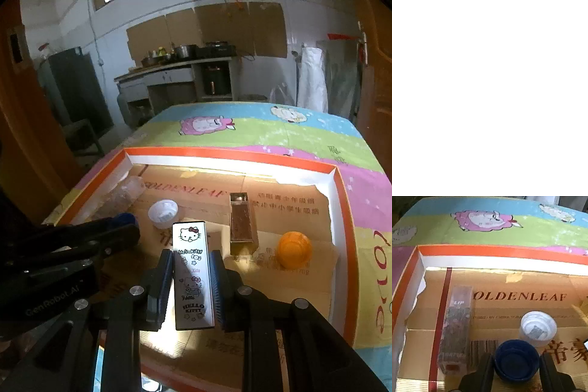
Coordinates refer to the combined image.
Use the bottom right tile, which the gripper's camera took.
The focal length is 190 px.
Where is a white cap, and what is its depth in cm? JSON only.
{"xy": [537, 329], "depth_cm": 15.2}
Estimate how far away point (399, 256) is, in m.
0.21
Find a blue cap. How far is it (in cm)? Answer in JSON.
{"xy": [516, 364], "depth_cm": 12.4}
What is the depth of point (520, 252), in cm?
20.5
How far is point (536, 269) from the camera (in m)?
0.22
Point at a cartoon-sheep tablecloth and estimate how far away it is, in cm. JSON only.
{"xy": [489, 230], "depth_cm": 29.0}
